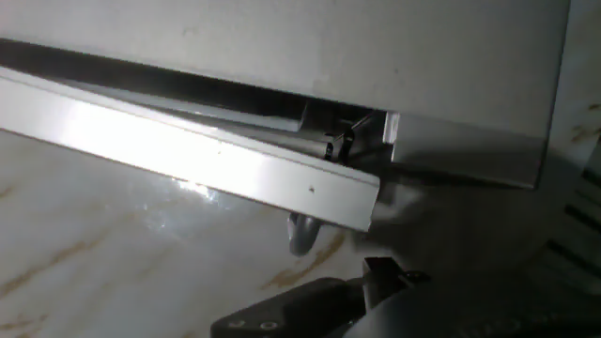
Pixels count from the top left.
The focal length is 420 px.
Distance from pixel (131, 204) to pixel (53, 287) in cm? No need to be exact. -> It's about 12 centimeters.
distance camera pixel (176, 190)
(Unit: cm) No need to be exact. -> Estimated at 47 centimeters.
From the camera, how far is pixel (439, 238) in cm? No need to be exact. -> Looks like 51 centimeters.
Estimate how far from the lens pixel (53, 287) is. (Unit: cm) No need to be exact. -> 45 centimeters.
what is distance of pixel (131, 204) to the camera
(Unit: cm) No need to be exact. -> 47 centimeters, roughly.
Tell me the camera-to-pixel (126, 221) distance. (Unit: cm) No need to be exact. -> 46 centimeters.
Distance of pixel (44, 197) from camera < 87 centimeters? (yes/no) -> yes
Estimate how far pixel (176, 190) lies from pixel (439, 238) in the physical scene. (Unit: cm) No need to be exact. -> It comes to 31 centimeters.
